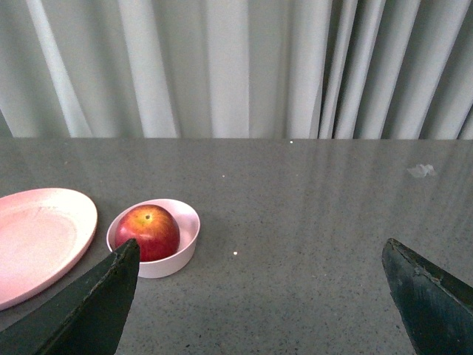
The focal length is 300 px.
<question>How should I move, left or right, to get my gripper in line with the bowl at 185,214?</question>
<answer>left</answer>
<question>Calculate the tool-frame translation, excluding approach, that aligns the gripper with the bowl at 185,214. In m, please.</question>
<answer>0.083 meters left, 0.183 meters down</answer>
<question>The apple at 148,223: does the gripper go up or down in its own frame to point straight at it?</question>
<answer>down</answer>
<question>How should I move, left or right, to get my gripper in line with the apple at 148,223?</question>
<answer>left</answer>
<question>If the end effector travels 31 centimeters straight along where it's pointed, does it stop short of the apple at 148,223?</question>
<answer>no</answer>
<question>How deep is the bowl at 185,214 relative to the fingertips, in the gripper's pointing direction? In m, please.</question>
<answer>0.264 meters</answer>
